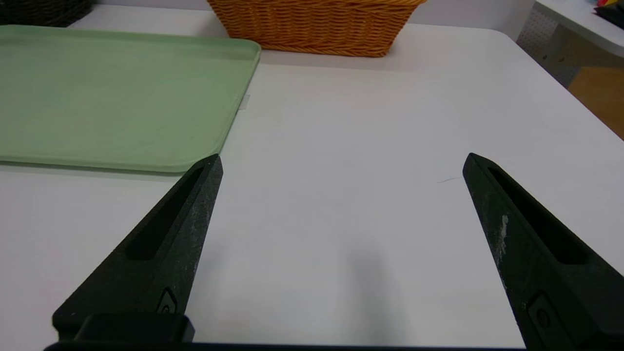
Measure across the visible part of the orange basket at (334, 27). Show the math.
Physical size ≈ 23.2 cm
Edges: (225, 28), (401, 28)
Apparent size = 401 − 225 = 176 px
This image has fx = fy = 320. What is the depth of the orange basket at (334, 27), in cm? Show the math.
Distance = focal length × physical size / apparent size = 320 × 23.2 / 176 = 42.2 cm
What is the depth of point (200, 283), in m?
0.190
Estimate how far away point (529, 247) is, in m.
0.078
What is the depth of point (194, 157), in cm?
26.9
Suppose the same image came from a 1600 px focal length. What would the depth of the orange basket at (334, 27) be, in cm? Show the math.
Distance = focal length × physical size / apparent size = 1600 × 23.2 / 176 = 210.9 cm
